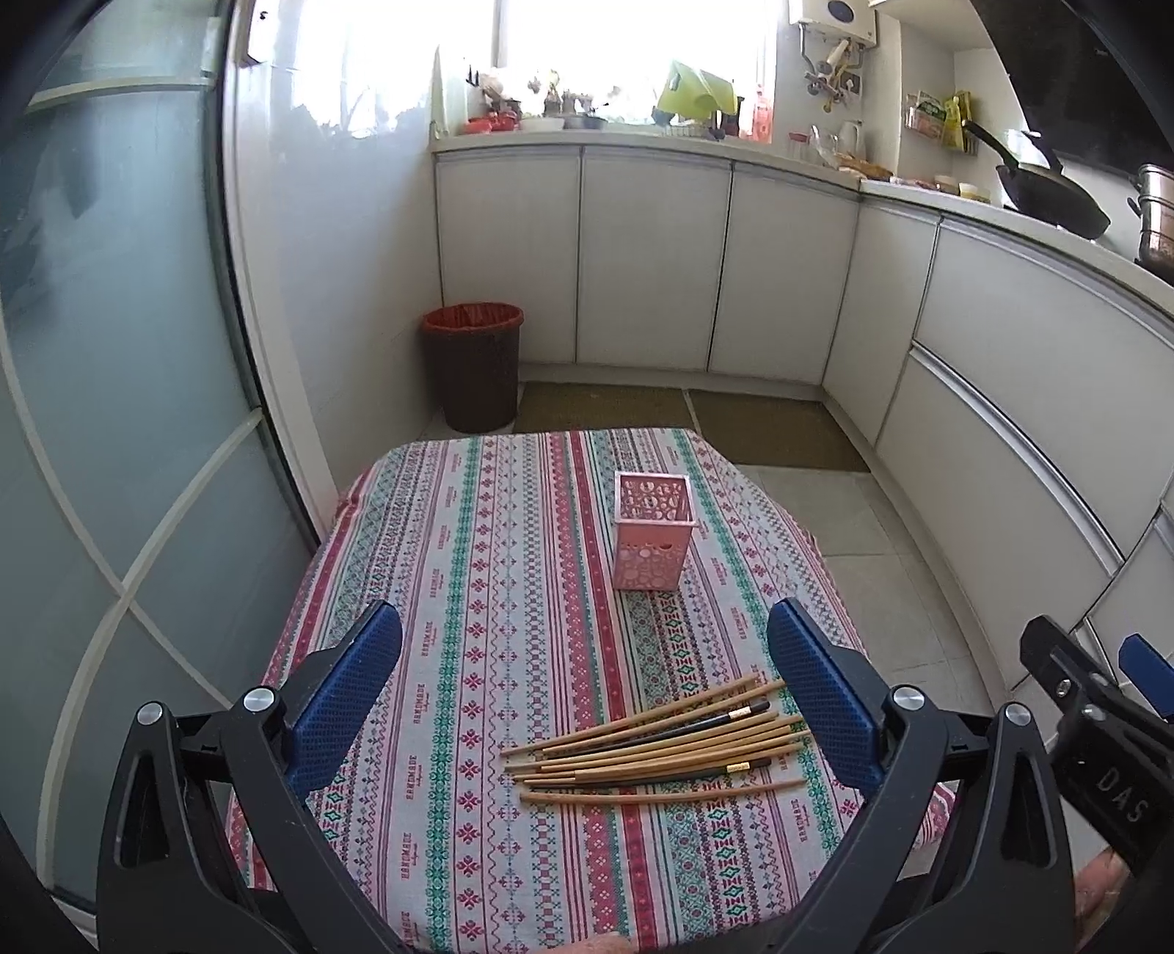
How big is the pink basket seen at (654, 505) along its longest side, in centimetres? My estimate is 12.0 cm.
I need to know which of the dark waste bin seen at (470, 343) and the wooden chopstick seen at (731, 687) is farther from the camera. The dark waste bin lies farther out.
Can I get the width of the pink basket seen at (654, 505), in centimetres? Somewhere near 7.0 cm.
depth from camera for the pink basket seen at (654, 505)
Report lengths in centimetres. 47.6 cm from the camera.
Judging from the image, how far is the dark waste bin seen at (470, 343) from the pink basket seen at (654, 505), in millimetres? I get 719 mm.
